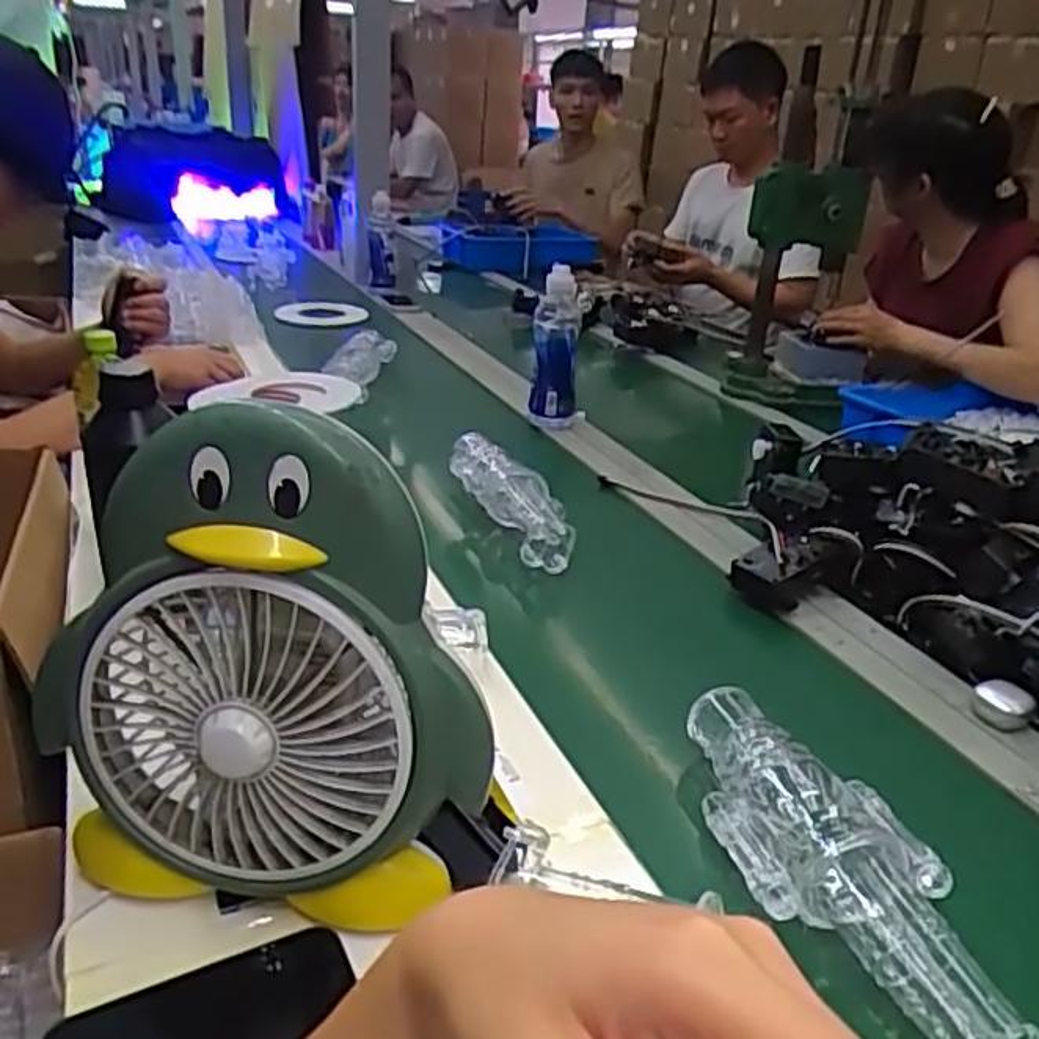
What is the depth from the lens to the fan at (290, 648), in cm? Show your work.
Edges: (264, 401), (264, 899)
Physical size across the view: about 27.9 cm
Size in pixels = 899 - 401 = 498 px
Focal length: about 910 px
Distance from the camera = focal length * physical size / size in pixels = 910 * 27.9 / 498 = 51.0 cm
